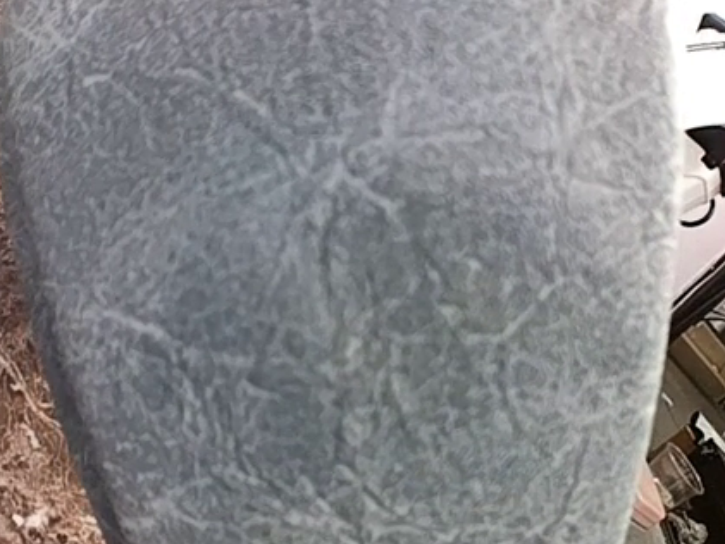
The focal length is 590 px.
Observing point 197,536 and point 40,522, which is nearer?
point 197,536

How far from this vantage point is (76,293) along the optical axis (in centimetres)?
5.2

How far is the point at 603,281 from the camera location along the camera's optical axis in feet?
0.174

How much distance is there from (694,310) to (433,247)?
2.450ft

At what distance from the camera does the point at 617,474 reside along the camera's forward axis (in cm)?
5.8

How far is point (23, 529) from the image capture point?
0.223 metres

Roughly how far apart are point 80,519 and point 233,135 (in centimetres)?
26.8

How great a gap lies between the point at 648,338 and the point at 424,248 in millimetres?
25

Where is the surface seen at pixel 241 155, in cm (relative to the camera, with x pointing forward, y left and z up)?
(5.1, 1.1, 1.0)

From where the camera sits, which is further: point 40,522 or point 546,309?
point 40,522

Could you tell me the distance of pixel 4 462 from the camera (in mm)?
240

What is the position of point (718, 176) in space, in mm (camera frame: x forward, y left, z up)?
(403, -278, 79)

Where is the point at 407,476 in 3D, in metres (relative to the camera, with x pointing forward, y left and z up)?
(0.058, -0.005, -0.021)

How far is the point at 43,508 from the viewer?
9.38 inches

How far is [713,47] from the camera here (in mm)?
348

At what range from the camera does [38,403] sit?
28.0 cm

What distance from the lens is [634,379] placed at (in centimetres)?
5.6

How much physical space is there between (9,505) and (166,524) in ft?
0.767

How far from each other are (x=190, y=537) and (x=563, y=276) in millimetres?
48

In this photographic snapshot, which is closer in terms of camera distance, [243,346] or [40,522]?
[243,346]
